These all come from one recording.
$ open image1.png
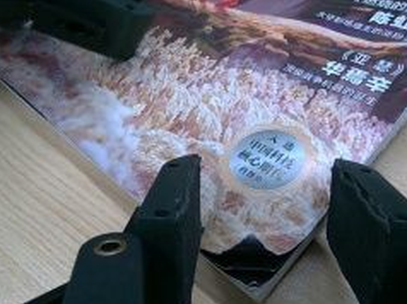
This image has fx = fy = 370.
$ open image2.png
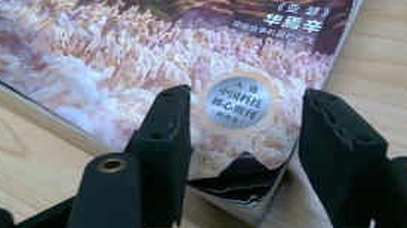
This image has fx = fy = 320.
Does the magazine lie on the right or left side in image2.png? Left
